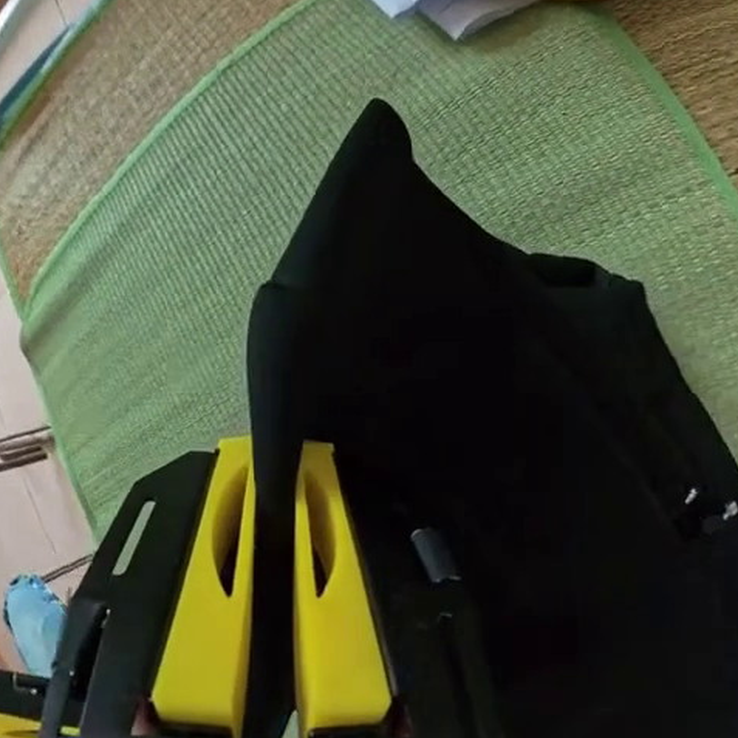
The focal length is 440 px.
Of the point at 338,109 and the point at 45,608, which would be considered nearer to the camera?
the point at 338,109

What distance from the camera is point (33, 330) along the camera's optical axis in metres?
0.548

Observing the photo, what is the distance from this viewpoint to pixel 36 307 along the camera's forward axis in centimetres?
54.6

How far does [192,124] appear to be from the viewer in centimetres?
46.5

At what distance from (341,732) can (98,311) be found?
1.956 feet

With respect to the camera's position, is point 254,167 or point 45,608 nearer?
point 254,167

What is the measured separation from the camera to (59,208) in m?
0.540

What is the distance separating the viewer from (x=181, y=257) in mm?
475

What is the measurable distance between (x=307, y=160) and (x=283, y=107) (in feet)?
0.239

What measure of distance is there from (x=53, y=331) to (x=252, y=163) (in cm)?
38.3

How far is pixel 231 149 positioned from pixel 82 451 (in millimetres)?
447

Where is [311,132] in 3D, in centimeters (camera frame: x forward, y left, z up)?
(42.0, 4.8, 24.3)

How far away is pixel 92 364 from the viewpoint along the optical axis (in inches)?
20.24

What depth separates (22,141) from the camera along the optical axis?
0.548 metres

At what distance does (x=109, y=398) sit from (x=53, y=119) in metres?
0.485

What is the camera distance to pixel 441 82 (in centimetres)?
36.6

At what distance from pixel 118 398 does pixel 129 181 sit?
28.9 centimetres

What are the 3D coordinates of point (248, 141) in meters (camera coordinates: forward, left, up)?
(0.444, 0.120, 0.255)

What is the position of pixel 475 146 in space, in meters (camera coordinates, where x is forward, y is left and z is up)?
(0.355, -0.096, 0.190)

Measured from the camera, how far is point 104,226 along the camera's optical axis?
0.507 meters

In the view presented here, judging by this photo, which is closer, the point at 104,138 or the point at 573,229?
the point at 573,229
